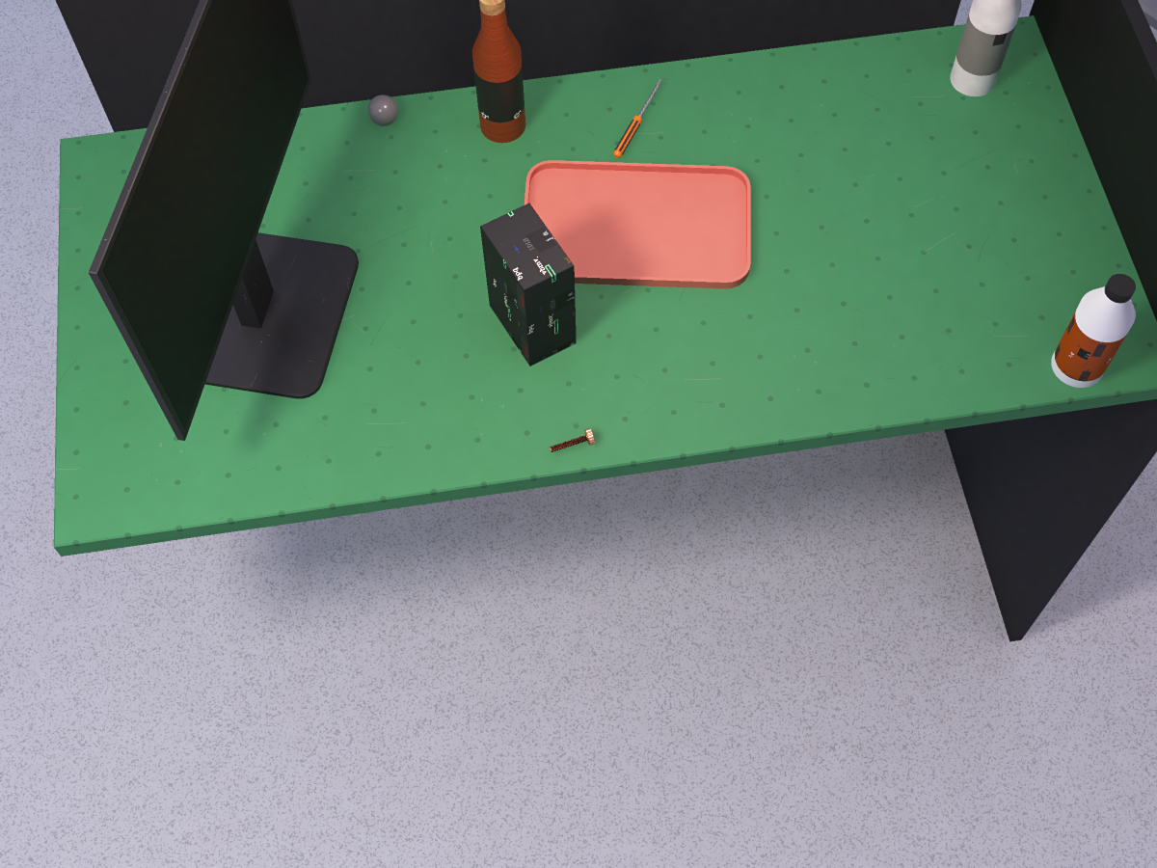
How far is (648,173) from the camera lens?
1893mm

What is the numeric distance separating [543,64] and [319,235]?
629mm

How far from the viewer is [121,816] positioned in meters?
2.36

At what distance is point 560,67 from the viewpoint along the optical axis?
91.75 inches

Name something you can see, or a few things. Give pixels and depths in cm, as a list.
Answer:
- tray [647,222]: 185.7 cm
- box [529,284]: 162.2 cm

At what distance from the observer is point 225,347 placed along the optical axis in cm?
176.9

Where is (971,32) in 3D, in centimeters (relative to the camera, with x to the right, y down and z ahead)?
(49.7, -50.8, 186.7)

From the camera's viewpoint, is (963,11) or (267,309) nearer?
(267,309)

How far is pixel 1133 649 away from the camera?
2.47 meters

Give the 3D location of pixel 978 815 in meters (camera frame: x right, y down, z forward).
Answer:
(0.633, 0.604, 2.341)

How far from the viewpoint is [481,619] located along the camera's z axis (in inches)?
98.74

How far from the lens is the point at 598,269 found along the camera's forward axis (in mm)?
1824

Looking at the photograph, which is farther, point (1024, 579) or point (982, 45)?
point (1024, 579)

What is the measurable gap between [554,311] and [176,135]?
475 mm

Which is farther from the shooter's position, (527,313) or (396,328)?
(396,328)

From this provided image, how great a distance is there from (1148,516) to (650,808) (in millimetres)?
1018

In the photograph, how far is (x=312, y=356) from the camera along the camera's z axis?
176.2 cm

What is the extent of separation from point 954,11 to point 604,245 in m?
0.88
